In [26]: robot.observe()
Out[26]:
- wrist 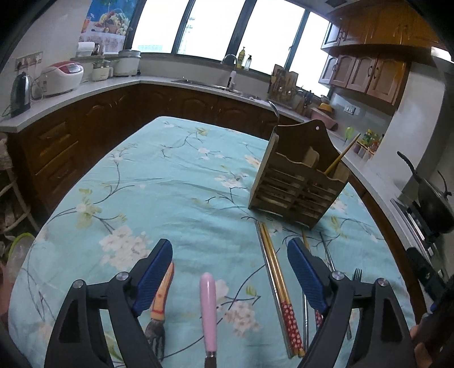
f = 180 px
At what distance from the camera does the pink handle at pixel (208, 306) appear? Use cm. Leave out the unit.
16.5
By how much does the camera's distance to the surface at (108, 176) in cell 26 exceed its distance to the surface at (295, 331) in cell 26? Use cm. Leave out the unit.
11.6
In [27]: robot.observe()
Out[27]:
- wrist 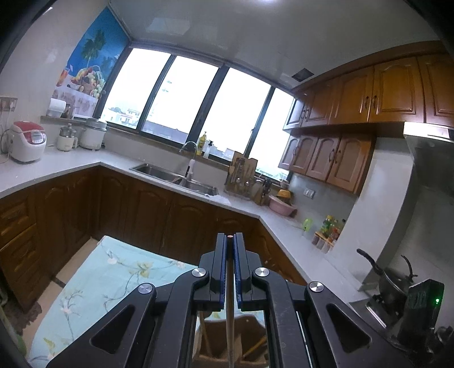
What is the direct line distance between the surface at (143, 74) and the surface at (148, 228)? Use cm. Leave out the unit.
182.7
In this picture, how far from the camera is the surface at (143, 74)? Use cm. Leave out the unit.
159.1
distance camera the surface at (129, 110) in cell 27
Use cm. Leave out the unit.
168.1
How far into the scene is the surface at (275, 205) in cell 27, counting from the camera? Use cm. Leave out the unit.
183.2
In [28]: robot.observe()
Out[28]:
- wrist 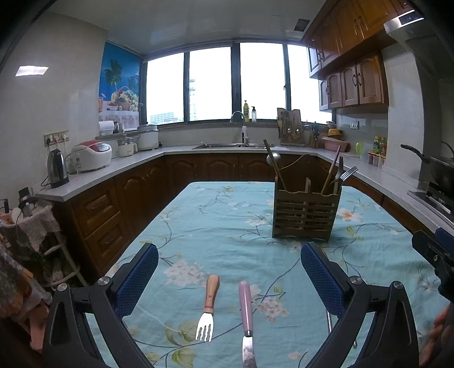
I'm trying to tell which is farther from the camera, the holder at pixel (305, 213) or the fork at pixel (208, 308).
holder
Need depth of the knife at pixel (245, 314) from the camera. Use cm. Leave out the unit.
20.7
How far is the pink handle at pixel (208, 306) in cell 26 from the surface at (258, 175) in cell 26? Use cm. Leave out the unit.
23.6
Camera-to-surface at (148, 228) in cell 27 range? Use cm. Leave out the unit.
132.0
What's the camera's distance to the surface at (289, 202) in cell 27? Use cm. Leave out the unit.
207.6
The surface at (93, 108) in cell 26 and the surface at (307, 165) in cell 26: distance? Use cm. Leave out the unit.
115.1
